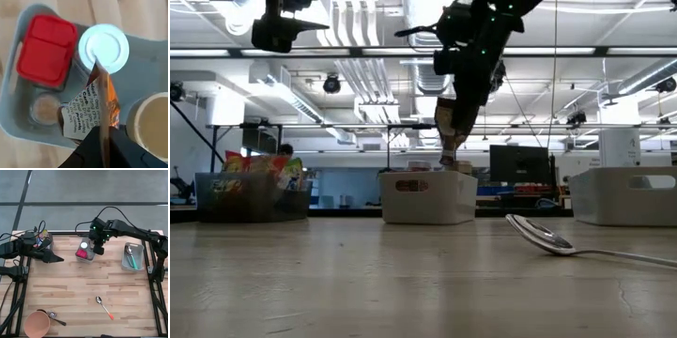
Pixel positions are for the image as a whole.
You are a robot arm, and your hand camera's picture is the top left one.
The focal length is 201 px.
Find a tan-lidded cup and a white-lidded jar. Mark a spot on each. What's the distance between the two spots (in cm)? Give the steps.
Tan-lidded cup: pixel (165, 124), depth ≈ 16.9 cm
White-lidded jar: pixel (104, 48), depth ≈ 17.4 cm
Difference in the image plane ≈ 8.3 cm
Depth difference = 17.4 - 16.9 = 0.5 cm
Straight-line distance = sqrt(difference in the image plane^2 + depth difference^2) = sqrt(8.3^2 + 0.5^2) = 8.3 cm
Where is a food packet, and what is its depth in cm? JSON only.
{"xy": [85, 114], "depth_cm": 12.1}
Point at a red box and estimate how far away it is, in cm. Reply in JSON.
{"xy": [46, 50], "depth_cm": 19.3}
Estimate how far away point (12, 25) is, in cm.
27.8
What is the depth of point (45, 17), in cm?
19.5
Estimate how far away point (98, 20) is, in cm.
29.0
